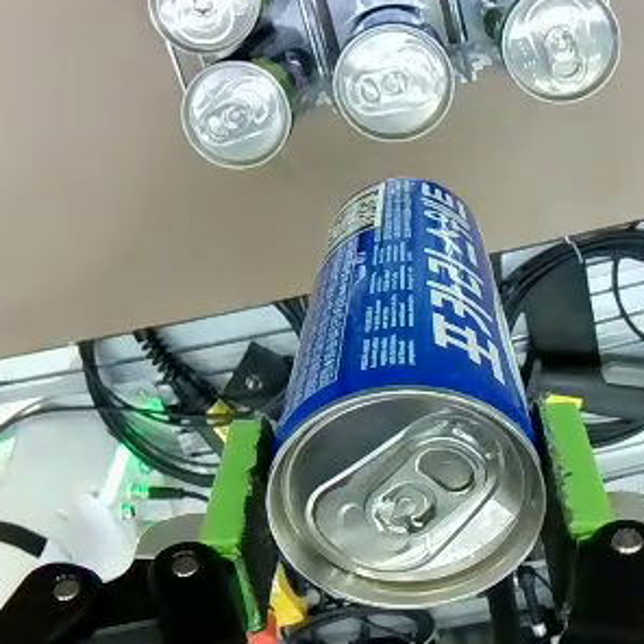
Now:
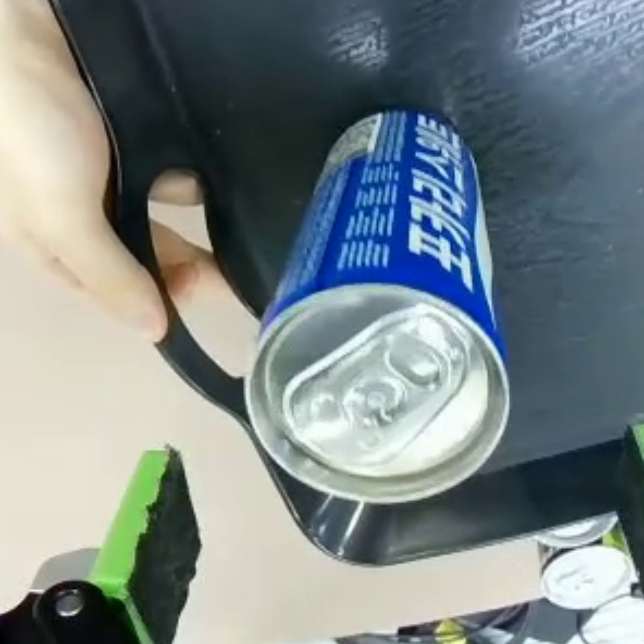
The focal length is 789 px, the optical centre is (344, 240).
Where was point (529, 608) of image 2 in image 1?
hidden
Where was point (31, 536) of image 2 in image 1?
out of view
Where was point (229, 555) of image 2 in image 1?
out of view
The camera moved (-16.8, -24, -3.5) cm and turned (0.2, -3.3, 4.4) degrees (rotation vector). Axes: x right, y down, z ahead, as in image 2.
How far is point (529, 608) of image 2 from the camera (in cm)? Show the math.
In image 1: hidden, so can't triangulate
Depth by eye ≈ 77.1 cm
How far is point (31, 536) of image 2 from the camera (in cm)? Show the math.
In image 1: out of view, so can't triangulate
Depth by eye ≈ 59.9 cm
